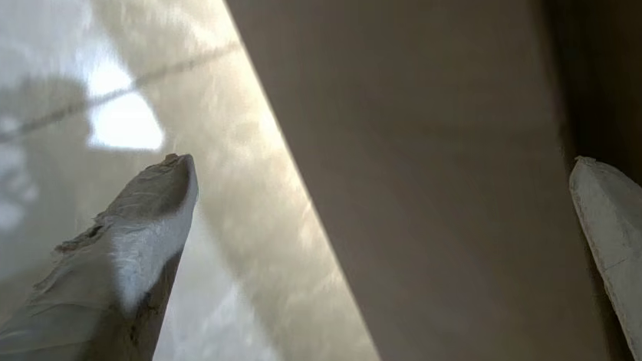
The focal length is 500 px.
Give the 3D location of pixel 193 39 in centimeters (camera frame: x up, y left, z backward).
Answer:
(15.0, 13.6, -54.9)

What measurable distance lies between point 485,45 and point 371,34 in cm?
6.1

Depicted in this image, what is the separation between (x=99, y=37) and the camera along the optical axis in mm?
514

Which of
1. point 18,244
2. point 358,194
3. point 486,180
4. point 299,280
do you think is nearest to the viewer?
point 486,180

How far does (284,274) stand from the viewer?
2.024 ft

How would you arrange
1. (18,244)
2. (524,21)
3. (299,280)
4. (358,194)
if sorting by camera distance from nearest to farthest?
1. (524,21)
2. (358,194)
3. (18,244)
4. (299,280)

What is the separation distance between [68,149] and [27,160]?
0.037m

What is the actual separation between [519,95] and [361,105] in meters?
0.095

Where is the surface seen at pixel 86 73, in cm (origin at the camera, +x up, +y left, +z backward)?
(10.6, 23.3, -51.3)

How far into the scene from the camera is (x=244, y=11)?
312 millimetres

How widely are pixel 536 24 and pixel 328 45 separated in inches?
4.41

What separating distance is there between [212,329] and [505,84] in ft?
1.708

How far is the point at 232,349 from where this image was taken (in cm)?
60.1

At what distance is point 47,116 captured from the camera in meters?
0.504

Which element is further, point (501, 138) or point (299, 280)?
point (299, 280)

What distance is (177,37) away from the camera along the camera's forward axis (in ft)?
1.779

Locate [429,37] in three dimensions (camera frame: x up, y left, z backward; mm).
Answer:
(48, -37, -169)

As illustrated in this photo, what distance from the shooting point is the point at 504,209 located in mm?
171

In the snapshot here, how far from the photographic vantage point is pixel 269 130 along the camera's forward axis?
59.4 cm

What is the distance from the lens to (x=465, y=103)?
166 millimetres

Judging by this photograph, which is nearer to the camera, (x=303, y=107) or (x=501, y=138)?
(x=501, y=138)

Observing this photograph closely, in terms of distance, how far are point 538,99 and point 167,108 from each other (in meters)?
0.466

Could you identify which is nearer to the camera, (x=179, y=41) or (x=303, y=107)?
(x=303, y=107)
